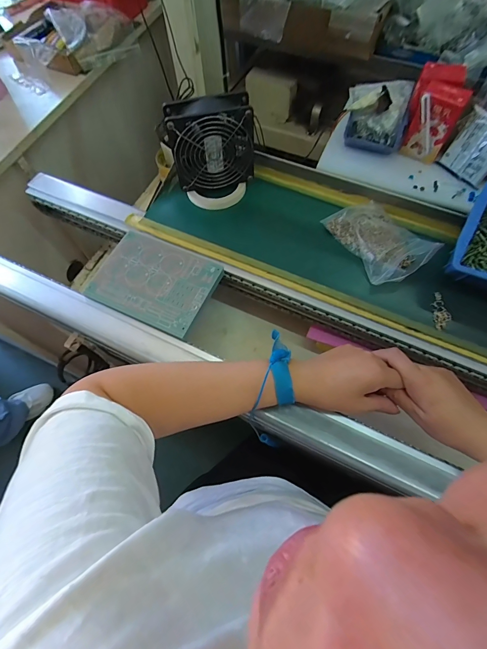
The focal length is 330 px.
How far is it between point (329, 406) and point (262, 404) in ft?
0.260

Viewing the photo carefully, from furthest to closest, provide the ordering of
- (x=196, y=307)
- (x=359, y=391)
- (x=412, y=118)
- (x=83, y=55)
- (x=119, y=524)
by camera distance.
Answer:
1. (x=83, y=55)
2. (x=412, y=118)
3. (x=196, y=307)
4. (x=359, y=391)
5. (x=119, y=524)

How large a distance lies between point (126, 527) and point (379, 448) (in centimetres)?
29.5

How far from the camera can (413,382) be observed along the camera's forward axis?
365mm

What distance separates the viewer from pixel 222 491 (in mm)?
495

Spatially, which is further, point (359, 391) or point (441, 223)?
point (441, 223)

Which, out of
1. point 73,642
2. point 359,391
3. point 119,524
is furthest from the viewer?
point 359,391

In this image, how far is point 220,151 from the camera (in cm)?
49.7

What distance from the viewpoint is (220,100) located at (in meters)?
0.468

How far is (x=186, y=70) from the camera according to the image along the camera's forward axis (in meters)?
0.665

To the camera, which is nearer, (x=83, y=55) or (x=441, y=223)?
(x=441, y=223)

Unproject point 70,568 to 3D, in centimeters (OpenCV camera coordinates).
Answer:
(-7.9, 11.1, 15.1)

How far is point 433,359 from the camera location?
1.424ft

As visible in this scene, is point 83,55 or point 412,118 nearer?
point 412,118

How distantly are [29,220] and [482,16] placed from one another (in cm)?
113.9

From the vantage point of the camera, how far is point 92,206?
563 millimetres

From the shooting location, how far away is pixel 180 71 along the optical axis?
66.4 cm

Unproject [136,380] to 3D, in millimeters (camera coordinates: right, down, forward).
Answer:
(-116, 61, 360)

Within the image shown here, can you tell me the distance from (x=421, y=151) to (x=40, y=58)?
0.797 metres

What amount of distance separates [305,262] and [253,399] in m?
0.259

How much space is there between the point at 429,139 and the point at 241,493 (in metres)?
0.711

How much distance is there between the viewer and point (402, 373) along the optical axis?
0.376 m

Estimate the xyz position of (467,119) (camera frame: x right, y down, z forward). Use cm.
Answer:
(42.4, -38.6, 62.6)
